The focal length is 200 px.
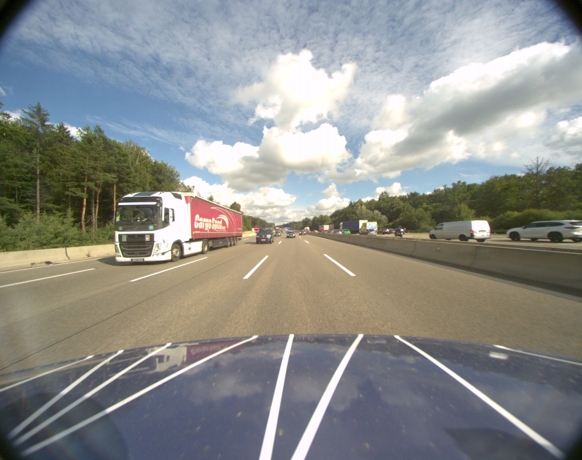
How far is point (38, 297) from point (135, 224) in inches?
190

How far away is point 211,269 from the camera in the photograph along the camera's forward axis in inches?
364

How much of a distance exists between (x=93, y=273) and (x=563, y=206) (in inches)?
2829

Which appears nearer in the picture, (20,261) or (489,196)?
(20,261)

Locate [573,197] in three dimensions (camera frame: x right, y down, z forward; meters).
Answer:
(51.22, -6.22, 37.22)

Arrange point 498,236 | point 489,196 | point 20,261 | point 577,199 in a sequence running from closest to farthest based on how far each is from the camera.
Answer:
point 20,261
point 498,236
point 577,199
point 489,196

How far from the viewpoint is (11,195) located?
3269 cm

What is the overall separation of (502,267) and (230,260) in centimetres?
1140

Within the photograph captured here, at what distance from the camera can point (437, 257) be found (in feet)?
29.2

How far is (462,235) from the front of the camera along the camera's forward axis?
719 inches

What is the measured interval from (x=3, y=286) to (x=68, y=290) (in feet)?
9.80

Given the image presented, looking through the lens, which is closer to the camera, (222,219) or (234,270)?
(234,270)

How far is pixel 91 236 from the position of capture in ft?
105

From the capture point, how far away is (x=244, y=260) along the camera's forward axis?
1165cm

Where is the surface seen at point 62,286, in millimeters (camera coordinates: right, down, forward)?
(-7738, 1837, 6880)

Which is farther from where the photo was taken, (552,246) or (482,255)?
(552,246)

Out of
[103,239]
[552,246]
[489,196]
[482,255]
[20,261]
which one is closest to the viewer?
[482,255]

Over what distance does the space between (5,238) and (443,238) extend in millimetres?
44595

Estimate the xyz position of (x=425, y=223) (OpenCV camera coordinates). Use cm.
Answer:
(3652, -248, 5579)

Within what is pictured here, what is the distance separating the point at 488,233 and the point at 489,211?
169 feet

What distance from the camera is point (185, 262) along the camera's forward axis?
461 inches

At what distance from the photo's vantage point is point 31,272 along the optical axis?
390 inches

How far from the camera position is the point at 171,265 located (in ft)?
35.2
